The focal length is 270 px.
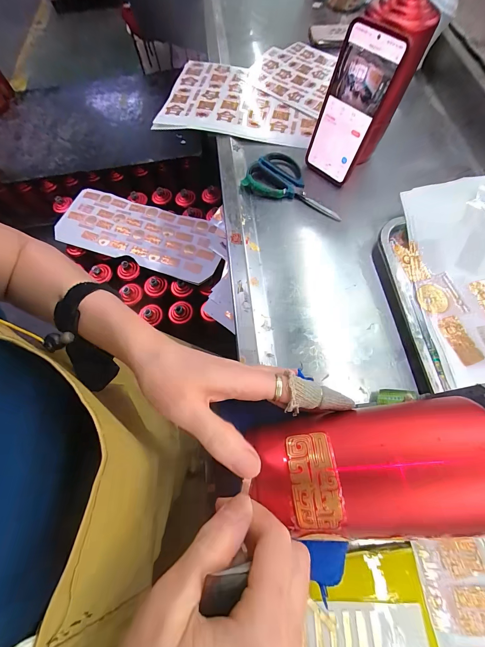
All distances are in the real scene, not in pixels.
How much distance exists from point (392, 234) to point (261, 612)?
1.363ft

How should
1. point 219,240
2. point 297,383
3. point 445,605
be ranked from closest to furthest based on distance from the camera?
point 297,383
point 445,605
point 219,240

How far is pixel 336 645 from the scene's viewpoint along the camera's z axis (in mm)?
226

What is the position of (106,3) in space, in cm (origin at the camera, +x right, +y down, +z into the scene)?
(-81.3, -191.5, 162.4)

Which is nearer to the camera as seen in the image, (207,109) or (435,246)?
(435,246)

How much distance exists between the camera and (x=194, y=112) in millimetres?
496

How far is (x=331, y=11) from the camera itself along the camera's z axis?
74.9 cm

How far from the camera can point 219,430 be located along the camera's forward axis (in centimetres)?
17.0

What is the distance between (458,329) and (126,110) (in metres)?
1.42

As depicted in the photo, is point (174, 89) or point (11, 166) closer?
point (174, 89)

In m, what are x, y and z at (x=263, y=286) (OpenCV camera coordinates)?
(0.028, -0.049, 0.362)

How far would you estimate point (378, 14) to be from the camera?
1.096 feet

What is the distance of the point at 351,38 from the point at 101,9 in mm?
2272

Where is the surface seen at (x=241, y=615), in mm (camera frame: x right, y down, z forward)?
(0, 136, 126)

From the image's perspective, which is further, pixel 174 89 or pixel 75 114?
pixel 75 114

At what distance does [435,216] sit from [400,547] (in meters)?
0.40

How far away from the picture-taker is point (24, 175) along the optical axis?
1.03 meters

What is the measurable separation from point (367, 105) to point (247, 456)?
439mm

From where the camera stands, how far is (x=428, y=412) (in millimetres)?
194

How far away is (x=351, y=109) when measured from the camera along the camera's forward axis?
0.37m

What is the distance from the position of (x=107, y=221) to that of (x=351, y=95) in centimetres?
84.5

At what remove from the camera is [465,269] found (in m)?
0.37

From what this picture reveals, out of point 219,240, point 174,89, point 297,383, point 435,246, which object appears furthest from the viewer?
point 219,240
